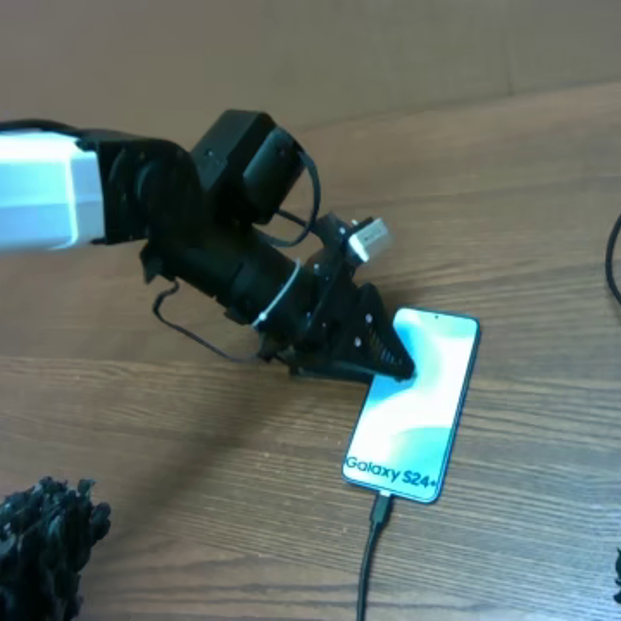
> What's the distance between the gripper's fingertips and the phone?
around 0.347 metres
